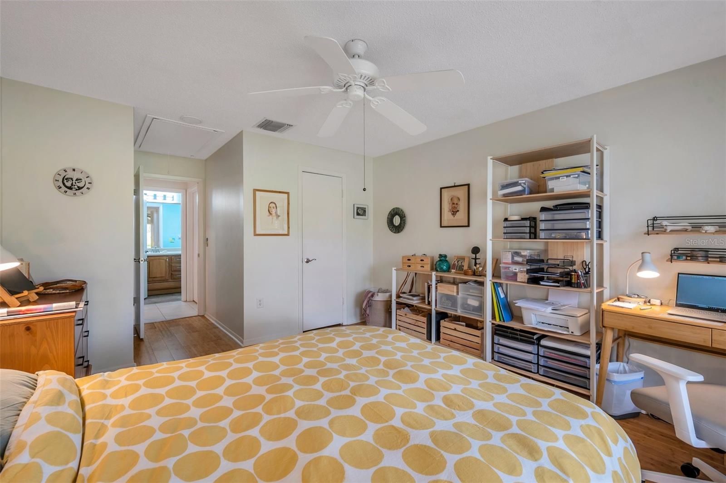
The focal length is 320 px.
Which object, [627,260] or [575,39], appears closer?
[575,39]

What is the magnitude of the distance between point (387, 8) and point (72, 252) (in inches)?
118

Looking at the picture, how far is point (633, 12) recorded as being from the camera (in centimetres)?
167

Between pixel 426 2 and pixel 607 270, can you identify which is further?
pixel 607 270

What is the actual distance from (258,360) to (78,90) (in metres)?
2.67

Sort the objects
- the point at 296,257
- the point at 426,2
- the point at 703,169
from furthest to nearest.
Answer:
the point at 296,257
the point at 703,169
the point at 426,2

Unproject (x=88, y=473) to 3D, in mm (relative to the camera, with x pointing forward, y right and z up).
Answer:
(874, -749, -634)

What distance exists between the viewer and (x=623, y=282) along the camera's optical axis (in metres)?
2.47

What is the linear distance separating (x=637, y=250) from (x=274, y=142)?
3.58 metres

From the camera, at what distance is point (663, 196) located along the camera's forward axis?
231 centimetres

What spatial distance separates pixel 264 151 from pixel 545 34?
9.29 ft

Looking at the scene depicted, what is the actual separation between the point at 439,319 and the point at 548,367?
1171 mm

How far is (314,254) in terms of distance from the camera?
4.09 metres

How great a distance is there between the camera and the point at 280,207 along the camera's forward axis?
3771mm

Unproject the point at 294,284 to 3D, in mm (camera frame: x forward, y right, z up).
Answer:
(3918, -836, -522)

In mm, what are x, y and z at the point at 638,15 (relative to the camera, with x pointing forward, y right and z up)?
(1690, 1453, 1193)

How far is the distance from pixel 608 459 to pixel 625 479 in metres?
0.09

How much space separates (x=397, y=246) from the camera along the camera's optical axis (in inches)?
170

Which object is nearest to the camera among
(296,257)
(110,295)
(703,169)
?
(703,169)

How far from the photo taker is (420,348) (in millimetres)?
1817

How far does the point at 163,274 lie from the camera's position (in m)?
6.70

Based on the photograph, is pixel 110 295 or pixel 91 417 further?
pixel 110 295

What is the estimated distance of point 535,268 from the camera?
275cm
